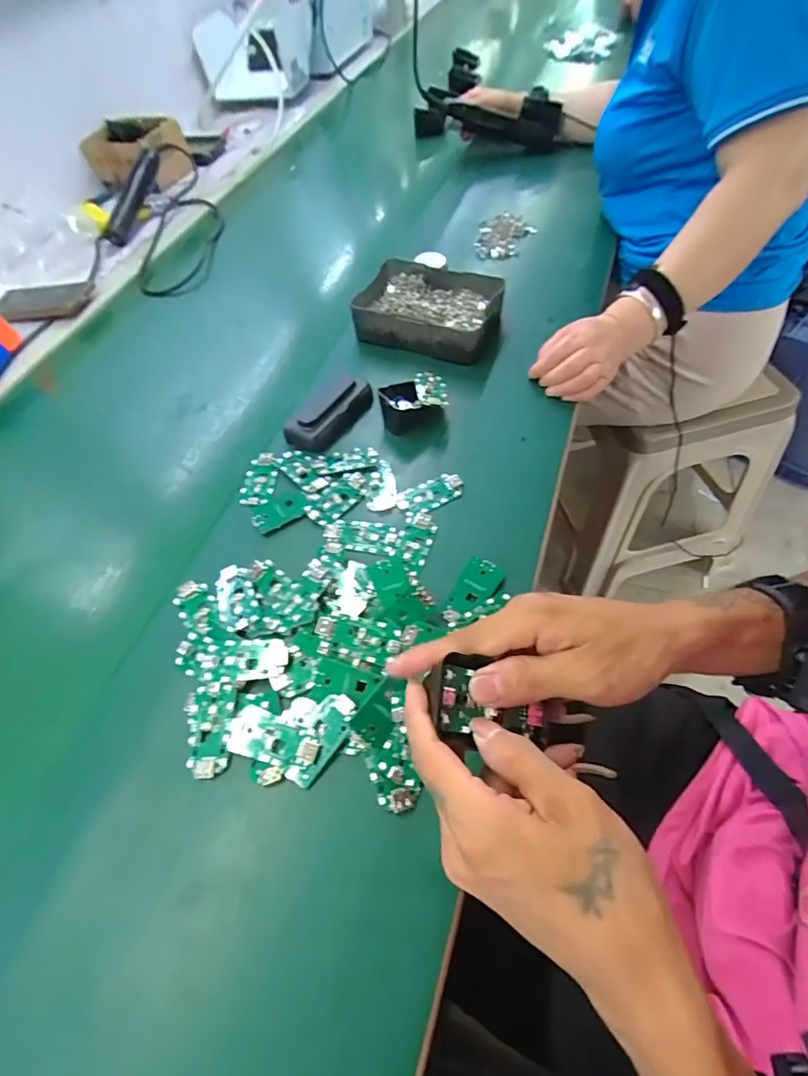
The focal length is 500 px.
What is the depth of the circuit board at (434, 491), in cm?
47.1
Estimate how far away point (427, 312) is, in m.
0.582
